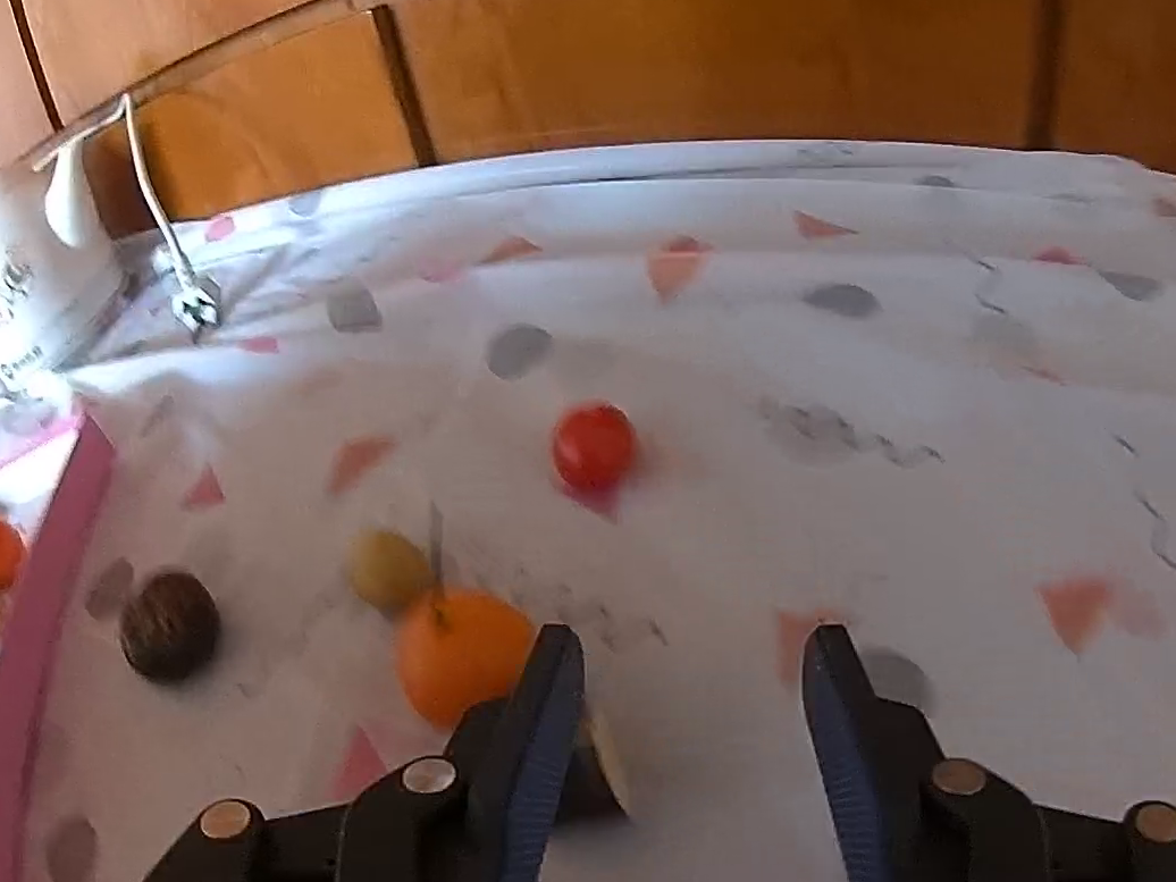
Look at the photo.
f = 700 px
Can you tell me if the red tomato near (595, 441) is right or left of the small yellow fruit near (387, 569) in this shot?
Right
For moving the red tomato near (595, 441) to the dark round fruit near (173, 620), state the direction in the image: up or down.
Down
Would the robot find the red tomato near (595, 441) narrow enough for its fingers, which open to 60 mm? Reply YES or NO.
YES
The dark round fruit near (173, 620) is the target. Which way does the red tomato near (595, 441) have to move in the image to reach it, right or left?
Left
